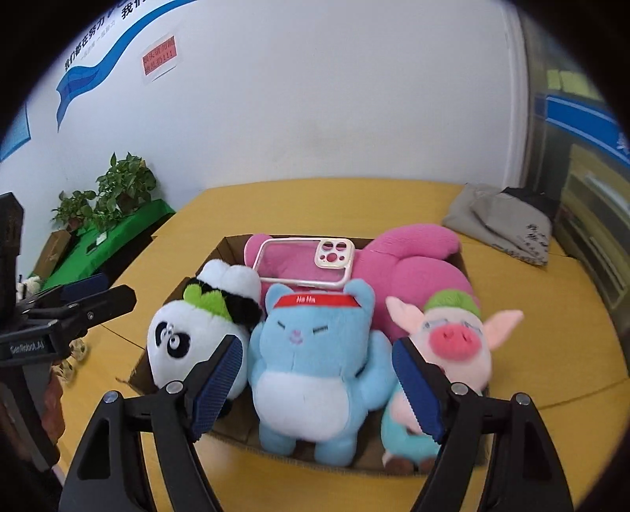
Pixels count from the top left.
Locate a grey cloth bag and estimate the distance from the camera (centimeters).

(500,221), 47 cm

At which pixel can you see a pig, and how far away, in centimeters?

(453,343), 17 cm

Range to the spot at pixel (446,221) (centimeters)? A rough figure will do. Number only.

53

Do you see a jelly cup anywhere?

no

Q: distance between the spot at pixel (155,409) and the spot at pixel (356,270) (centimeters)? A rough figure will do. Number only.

28

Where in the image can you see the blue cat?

(315,355)

